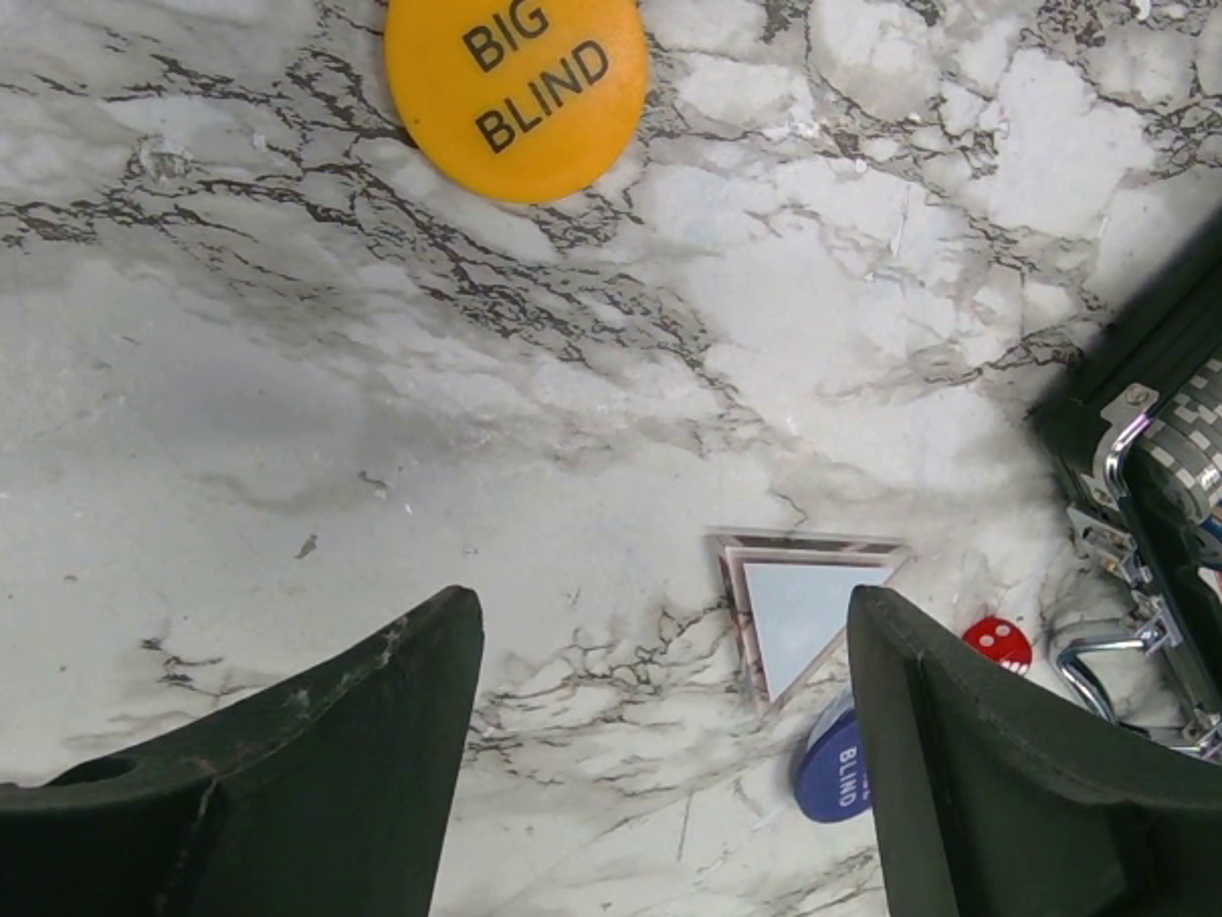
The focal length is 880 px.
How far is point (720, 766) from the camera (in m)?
0.277
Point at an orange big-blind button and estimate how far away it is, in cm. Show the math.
Pixel: (516, 71)
Edge pixels: (396, 100), (641, 100)
Size in the image = 641 − 396 = 245 px
Real size ≈ 4.5 cm
Depth = focal length × real size ÷ size in the image = 880 × 4.5 ÷ 245 = 16.2 cm
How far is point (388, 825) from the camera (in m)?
0.103
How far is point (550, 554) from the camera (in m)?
0.213
